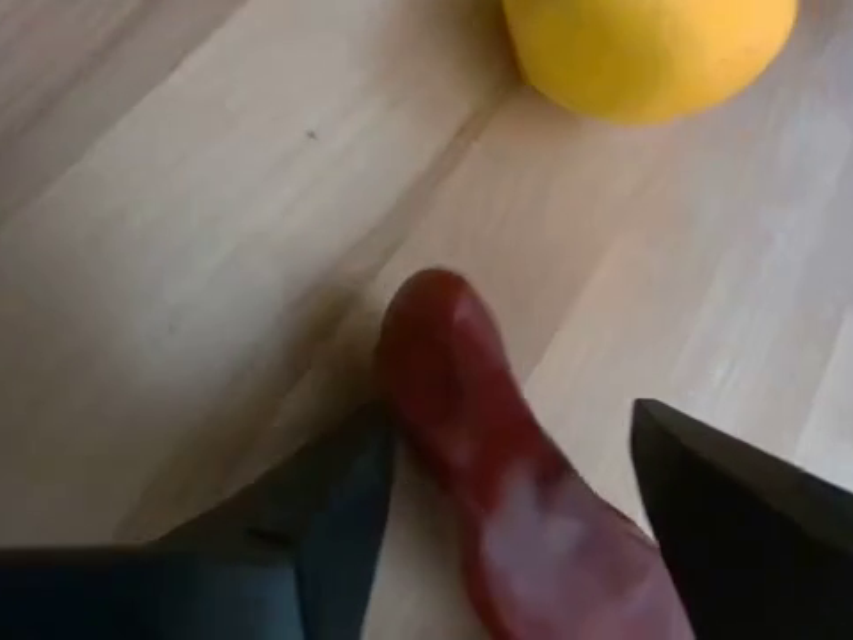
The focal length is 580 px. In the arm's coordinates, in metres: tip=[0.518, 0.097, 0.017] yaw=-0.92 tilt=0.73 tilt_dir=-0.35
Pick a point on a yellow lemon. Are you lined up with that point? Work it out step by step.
Yellow lemon: at (637, 61)
Where the gripper would land if lowered straight down: (515, 420)
Offset right in the picture ≈ 0.011 m
Offset up in the picture ≈ 0.064 m
Picture right, in the arm's axes = (cos(yaw), sin(yaw)) = (cos(-0.92), sin(-0.92)) = (0.606, -0.796)
Picture up, in the arm's axes = (-sin(yaw), cos(yaw)) = (0.796, 0.606)
Move = offset right × picture right + offset up × picture up = 0.011 × (0.606, -0.796) + 0.064 × (0.796, 0.606) = (0.058, 0.030) m
New position = tip + move = (0.518, 0.097) + (0.058, 0.030) = (0.576, 0.127) m
Length of the move = √(0.058² + 0.030²) = 0.065 m
Lined up (within 0.02 m)? 0.065 ≥ 0.02, so no
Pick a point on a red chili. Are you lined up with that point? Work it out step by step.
Red chili: at (581, 571)
Where the gripper would land if lowered straight down: (515, 420)
Offset right in the picture ≈ 0.008 m
Offset up in the picture ≈ -0.027 m
Picture right, in the arm's axes = (cos(yaw), sin(yaw)) = (cos(-0.92), sin(-0.92)) = (0.606, -0.796)
Picture up, in the arm's axes = (-sin(yaw), cos(yaw)) = (0.796, 0.606)
Move = offset right × picture right + offset up × picture up = 0.008 × (0.606, -0.796) + (-0.027) × (0.796, 0.606) = (-0.017, -0.023) m
New position = tip + move = (0.518, 0.097) + (-0.017, -0.023) = (0.501, 0.074) m
Length of the move = √((-0.017)² + (-0.023)²) = 0.029 m
Lined up (within 0.02 m)? 0.029 ≥ 0.02, so no
